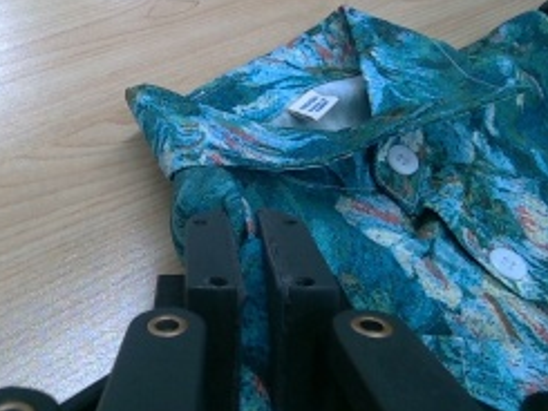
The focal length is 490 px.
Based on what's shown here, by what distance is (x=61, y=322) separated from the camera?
130 millimetres

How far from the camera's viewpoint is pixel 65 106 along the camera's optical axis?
7.08 inches

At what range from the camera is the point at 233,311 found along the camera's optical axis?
7.9 centimetres

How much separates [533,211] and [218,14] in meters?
0.166

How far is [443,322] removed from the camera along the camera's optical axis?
15.1 centimetres

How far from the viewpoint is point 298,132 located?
7.02 inches

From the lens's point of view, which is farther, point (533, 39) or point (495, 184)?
point (533, 39)

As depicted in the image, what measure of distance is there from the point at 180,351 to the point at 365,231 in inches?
4.46

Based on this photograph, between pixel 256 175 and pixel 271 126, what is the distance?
2.2 cm

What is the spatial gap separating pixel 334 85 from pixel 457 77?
51 millimetres

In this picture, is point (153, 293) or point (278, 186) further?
point (278, 186)

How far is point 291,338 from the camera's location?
0.080 metres

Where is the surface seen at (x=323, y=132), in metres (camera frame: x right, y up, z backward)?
(0.017, 0.026, -0.181)

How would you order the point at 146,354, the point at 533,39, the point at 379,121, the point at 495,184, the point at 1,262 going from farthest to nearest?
the point at 533,39, the point at 495,184, the point at 379,121, the point at 1,262, the point at 146,354

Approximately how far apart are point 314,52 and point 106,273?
0.456 ft

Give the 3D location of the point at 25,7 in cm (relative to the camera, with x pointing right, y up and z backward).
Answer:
(-11.3, 9.1, -21.0)

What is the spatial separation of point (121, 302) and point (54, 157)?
62mm

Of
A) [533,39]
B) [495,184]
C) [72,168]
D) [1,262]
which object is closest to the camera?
[1,262]

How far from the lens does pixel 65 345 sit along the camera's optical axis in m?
0.127

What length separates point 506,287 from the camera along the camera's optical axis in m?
0.175

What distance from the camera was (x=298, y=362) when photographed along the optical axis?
3.17 inches

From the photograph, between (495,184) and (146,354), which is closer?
(146,354)

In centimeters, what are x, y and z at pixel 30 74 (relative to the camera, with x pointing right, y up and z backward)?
(-9.8, 5.3, -18.5)
